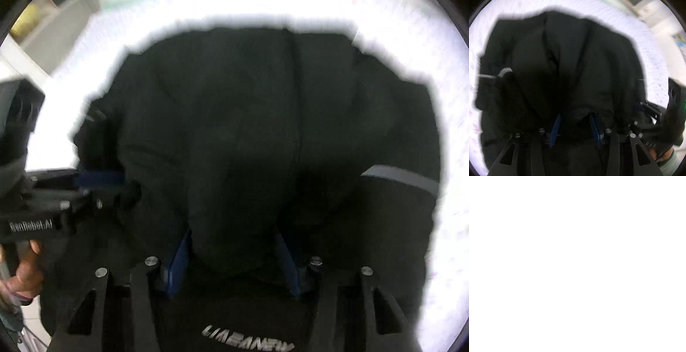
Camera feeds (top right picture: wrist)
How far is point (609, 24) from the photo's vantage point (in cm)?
31.4

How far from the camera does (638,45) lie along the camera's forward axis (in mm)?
367

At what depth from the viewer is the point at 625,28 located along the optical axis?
356 mm
